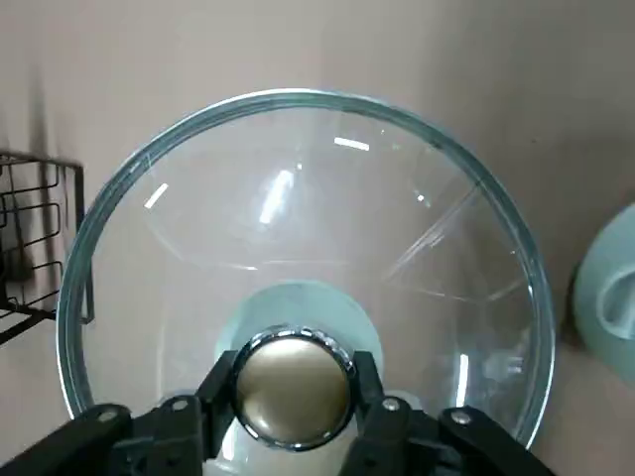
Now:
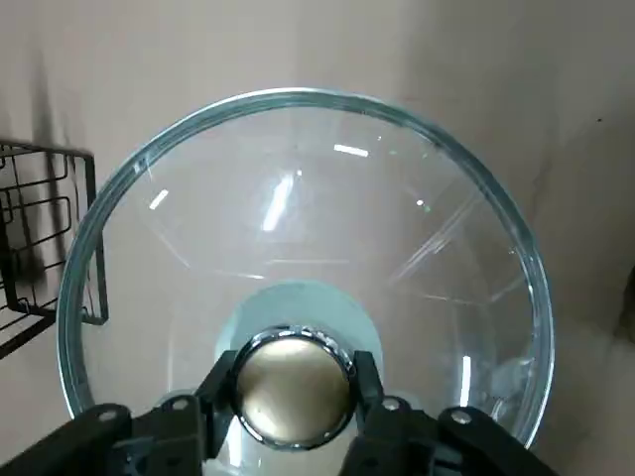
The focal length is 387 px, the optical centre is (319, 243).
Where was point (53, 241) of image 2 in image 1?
[42, 243]
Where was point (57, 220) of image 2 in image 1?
[47, 224]
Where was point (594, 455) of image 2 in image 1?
[548, 457]
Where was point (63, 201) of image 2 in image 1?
[54, 207]
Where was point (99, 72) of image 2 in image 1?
[90, 91]
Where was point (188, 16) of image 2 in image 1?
[170, 43]
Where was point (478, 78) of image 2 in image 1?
[428, 103]
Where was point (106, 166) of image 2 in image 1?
[97, 172]
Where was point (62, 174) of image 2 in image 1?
[53, 182]
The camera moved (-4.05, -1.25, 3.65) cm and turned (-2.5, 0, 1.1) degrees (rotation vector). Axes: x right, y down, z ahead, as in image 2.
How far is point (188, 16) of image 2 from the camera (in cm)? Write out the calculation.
Match in image 1: (170, 43)
Lens distortion: small
Without the rotation = (170, 43) rotated by (2.5, 0, -1.1) degrees = (162, 24)
Disparity in x = 162 - 188 = -26 px
Pixels from centre = 162 - 319 = -157 px
Depth = (focal length × move right - pixels from centre × move ahead) / disparity = (387 × (-4.05) - (-157) × 3.65) / (-26) = (-1567.35 - (-573.05)) / (-26) = -994.3 / (-26) = 38.2 cm
